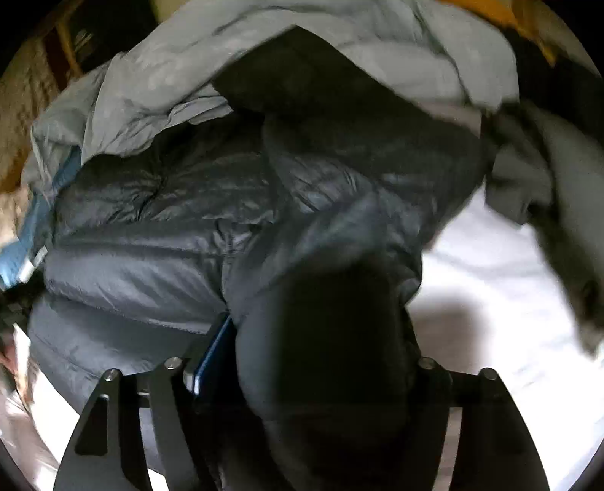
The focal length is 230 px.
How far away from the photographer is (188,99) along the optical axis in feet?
1.162

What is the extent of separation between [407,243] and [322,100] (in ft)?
0.677

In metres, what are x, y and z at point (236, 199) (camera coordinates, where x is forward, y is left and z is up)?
(0.195, 0.057, 0.041)

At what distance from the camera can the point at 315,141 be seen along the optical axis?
0.556ft

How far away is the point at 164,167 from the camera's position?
264 mm

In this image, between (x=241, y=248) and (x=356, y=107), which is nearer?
(x=241, y=248)

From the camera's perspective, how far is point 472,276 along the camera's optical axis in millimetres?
131

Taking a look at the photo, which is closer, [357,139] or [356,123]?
[357,139]

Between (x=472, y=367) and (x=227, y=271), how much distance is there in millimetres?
171

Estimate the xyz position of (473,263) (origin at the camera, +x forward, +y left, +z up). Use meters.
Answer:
(0.136, -0.125, -0.011)

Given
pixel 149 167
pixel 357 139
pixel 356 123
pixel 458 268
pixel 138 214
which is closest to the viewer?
pixel 458 268

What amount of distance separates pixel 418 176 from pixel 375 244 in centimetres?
5.8

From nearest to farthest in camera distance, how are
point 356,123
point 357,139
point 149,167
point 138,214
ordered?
point 357,139
point 356,123
point 138,214
point 149,167

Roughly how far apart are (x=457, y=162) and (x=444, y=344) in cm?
12.9

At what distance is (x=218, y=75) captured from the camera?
0.256 meters

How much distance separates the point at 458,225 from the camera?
0.511 ft

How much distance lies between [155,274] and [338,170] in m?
0.152

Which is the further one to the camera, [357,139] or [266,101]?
[266,101]

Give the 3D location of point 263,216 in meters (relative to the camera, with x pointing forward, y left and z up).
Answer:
(0.176, 0.029, 0.022)

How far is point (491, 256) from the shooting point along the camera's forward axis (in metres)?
0.136

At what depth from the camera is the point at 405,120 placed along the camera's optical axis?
0.180 meters

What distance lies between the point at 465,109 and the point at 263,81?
0.333 metres

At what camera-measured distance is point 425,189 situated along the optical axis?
12.7 centimetres
